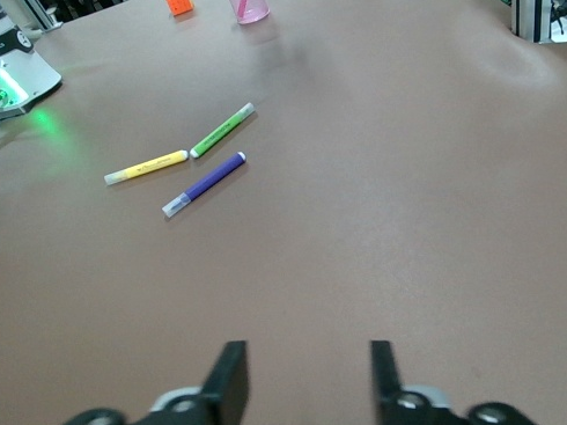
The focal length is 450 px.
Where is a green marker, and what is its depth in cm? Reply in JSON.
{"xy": [237, 118], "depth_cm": 71.0}
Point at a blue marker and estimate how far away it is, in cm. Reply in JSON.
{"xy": [207, 182], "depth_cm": 60.1}
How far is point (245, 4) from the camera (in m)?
1.042
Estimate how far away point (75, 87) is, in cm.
104.8
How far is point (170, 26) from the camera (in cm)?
121.8
